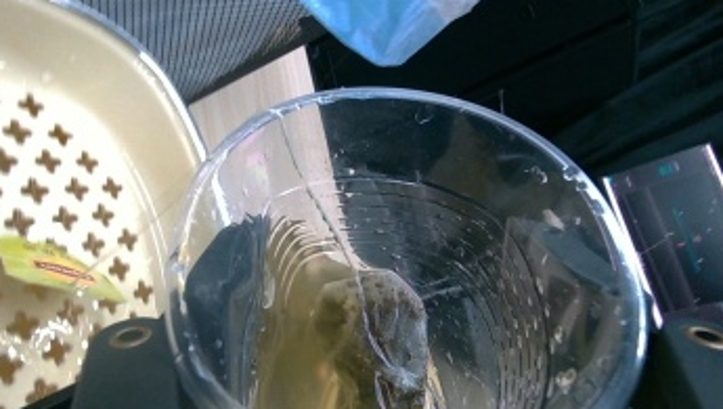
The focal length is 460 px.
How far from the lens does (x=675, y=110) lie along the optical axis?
1703 mm

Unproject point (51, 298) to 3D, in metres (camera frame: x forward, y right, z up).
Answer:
(0.124, -0.087, -0.027)

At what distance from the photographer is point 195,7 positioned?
211 millimetres

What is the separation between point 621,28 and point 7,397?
1.618 m

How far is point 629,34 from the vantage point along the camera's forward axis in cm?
140.9

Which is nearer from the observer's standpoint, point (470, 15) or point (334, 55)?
point (470, 15)

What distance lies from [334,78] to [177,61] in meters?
1.647

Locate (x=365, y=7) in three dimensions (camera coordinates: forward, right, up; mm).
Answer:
(134, 1, 57)

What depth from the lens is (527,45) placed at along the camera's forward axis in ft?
4.805

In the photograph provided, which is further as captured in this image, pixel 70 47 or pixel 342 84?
pixel 342 84

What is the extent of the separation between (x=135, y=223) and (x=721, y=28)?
7.056 feet

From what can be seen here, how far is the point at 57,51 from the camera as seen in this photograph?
0.138m

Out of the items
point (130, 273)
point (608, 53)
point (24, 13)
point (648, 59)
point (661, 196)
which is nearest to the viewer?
point (24, 13)

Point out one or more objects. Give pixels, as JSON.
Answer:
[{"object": "wet teabag", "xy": [371, 336]}]

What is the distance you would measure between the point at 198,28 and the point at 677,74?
6.524 ft

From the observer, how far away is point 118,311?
0.140 metres

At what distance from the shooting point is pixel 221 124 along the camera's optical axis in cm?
37.9

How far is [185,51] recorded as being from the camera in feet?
0.773
